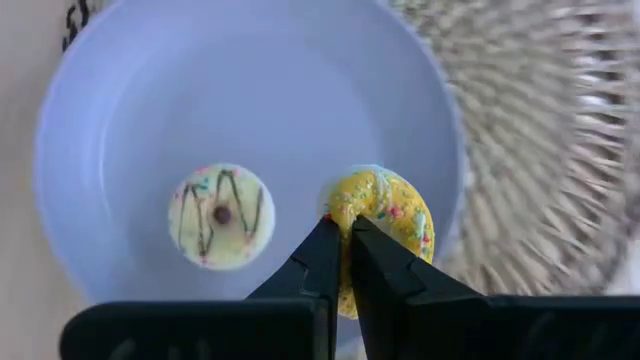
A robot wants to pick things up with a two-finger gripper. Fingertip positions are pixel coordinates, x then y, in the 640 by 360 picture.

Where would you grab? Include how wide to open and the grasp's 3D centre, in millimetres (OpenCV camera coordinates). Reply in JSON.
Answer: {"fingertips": [[198, 287], [250, 151]], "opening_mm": 71, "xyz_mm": [-46, 19, 160]}

